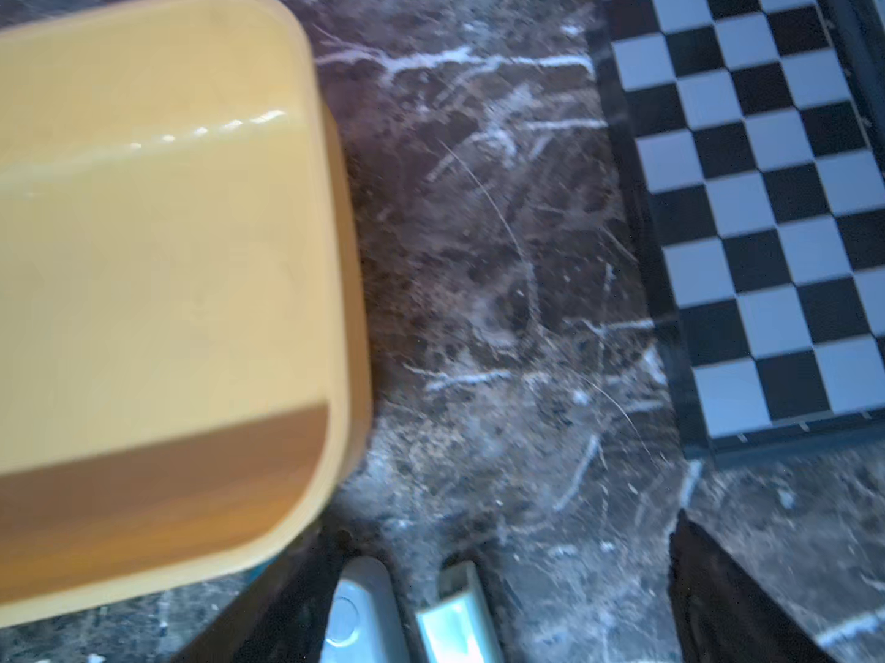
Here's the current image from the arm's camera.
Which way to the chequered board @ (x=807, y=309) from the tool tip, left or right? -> With the gripper as reference, the chequered board sits to the right.
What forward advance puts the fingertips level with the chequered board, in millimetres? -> In the pointing direction, the distance still to close between the jaws and the chequered board is 109 millimetres.
